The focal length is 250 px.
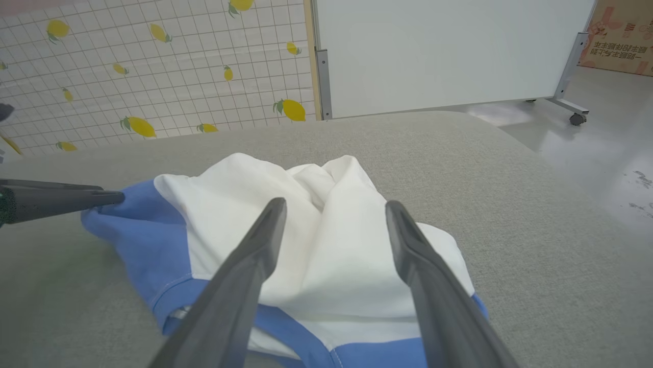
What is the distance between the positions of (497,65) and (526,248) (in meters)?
1.193

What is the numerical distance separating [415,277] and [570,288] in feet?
0.730

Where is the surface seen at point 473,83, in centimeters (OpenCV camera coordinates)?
(67.0, -45.9, 114.3)

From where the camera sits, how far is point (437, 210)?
0.273m

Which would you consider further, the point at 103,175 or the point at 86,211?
the point at 103,175

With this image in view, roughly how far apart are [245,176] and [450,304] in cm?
20.3

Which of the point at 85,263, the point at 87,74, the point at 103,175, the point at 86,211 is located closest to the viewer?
the point at 86,211

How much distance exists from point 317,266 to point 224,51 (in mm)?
892

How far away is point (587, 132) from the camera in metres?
1.034

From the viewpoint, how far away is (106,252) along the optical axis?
249 millimetres

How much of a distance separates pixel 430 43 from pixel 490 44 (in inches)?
10.53

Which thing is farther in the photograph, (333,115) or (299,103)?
(333,115)

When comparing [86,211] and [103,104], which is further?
[103,104]

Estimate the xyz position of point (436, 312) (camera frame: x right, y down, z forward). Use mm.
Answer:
(28, 33, 64)

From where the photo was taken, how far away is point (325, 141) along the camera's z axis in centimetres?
40.3

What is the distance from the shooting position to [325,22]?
953 mm

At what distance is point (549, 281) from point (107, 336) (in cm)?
36.5

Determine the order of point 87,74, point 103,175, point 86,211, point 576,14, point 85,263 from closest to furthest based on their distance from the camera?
point 86,211
point 85,263
point 103,175
point 87,74
point 576,14

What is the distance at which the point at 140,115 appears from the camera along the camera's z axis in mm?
919

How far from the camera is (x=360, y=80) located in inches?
43.14

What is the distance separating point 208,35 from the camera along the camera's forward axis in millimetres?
792

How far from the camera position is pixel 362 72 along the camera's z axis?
1075 mm

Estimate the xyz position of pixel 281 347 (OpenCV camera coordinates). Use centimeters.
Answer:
(-2.9, 10.6, 16.1)
